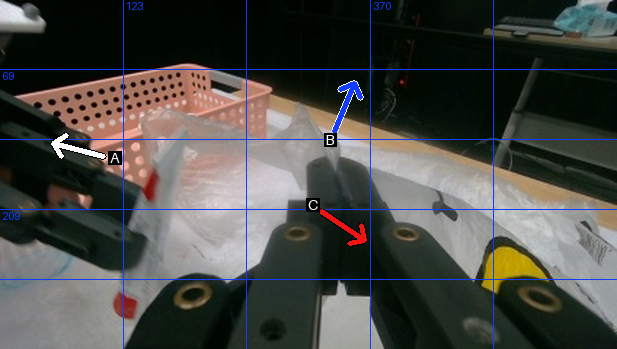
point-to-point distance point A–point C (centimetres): 18
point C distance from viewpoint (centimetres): 8
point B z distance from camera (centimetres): 169
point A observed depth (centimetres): 17
